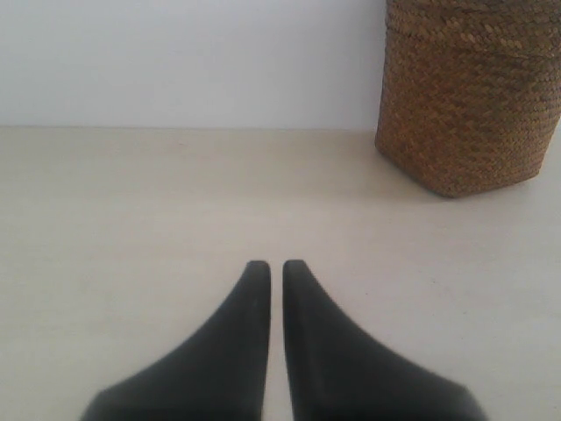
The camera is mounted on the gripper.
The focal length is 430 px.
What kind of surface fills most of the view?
A plain, flat, pale beige surface
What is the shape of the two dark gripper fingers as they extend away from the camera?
Long and tapering
Report the depth value at the spot at column 147, row 80. Round it.
0.63 metres
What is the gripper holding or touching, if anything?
The gripper isn't holding or touching anything.
Verify: the spot at column 409, row 284 has smaller depth from the camera than the spot at column 399, row 124.
yes
Work out how far the basket at column 469, row 92 is from the camera's viewpoint. Round it.
0.44 metres
